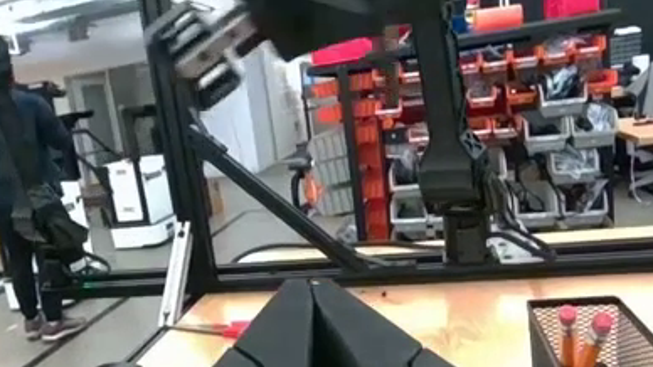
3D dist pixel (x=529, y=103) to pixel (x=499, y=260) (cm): 164
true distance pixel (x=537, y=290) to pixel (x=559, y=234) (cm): 19
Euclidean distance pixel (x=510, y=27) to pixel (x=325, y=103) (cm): 87
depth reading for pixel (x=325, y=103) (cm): 267
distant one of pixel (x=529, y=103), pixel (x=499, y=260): pixel (x=529, y=103)
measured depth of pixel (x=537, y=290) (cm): 63
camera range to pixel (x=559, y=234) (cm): 79
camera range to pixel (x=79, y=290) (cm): 79
